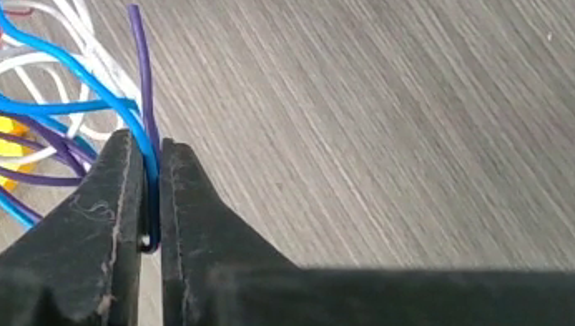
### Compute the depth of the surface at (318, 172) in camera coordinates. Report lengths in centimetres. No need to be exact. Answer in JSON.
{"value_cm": 35}

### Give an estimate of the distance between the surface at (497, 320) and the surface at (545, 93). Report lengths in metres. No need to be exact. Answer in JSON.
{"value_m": 0.30}

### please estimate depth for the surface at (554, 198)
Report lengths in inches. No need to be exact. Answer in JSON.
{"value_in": 13}

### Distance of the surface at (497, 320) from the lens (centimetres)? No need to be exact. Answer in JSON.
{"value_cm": 4}

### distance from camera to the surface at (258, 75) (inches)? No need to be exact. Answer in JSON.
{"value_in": 14}

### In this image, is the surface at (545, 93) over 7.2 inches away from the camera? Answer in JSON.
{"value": true}

